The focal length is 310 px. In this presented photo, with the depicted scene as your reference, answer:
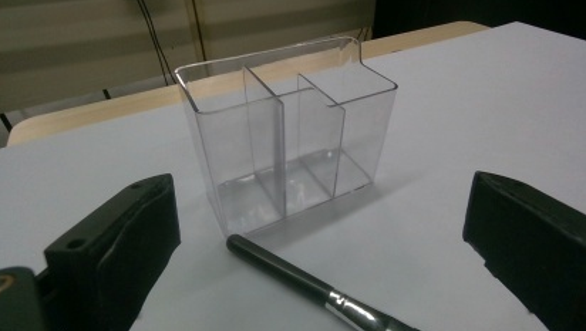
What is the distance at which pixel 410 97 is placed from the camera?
0.358 m

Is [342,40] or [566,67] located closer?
[342,40]

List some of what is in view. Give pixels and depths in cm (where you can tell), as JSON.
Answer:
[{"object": "clear box", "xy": [286, 144]}, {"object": "thick brush", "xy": [307, 286], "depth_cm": 17.6}]

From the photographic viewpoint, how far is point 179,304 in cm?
17.6

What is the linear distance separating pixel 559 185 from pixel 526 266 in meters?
0.251

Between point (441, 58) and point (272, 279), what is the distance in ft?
1.330

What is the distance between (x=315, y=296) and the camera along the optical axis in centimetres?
17.4

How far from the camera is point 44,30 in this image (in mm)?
1027

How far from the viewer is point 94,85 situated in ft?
3.946

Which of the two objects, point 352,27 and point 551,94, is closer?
point 551,94

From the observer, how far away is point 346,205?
0.234 metres

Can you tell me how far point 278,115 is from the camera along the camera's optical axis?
163 mm

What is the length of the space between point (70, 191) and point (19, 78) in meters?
1.164

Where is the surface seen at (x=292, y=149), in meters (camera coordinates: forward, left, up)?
(0.183, 0.000, 0.009)

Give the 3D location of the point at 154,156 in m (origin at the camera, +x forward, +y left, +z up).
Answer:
(0.276, 0.125, 0.008)

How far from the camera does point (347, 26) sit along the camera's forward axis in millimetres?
1761

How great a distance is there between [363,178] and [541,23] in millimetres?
1111

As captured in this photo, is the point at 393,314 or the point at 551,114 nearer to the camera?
the point at 393,314
